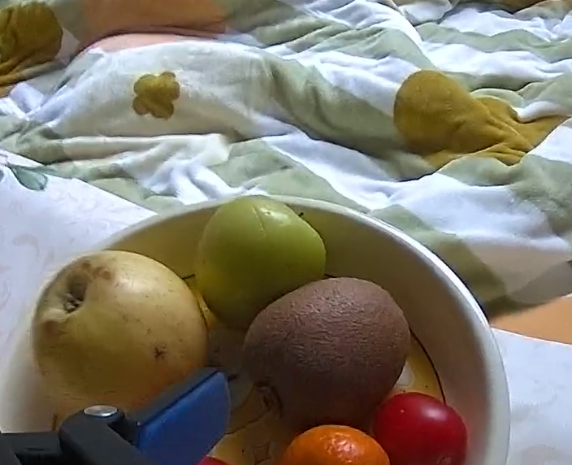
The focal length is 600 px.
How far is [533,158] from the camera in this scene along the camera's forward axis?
1.626ft

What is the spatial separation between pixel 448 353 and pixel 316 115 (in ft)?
1.585

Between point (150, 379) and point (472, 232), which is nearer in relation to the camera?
point (150, 379)

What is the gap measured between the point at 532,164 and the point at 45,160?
0.570 m

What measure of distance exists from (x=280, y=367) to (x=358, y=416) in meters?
0.032

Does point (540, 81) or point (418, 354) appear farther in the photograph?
point (540, 81)

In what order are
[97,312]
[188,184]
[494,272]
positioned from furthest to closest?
[188,184] > [494,272] > [97,312]

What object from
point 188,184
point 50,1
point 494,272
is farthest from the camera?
point 50,1

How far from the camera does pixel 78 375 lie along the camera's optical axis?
19.7 cm

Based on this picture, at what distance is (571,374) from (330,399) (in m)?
0.115

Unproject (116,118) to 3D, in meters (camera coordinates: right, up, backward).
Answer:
(-0.212, 0.137, -0.718)

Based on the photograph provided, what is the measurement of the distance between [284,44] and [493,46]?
0.289 metres

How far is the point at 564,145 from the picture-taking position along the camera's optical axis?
20.39 inches

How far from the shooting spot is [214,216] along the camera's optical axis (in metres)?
0.249

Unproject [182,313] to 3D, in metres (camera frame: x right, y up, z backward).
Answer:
(-0.038, -0.029, -0.216)

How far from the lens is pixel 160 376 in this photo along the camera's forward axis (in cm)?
20.3

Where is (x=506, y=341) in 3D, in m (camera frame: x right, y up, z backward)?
(0.101, -0.051, -0.265)

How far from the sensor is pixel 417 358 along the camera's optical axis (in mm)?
233

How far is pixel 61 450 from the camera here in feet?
0.288

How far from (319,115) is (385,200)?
0.144m

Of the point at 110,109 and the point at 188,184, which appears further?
the point at 110,109

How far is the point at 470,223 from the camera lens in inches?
18.06

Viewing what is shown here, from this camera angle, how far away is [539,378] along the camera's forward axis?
0.775 feet
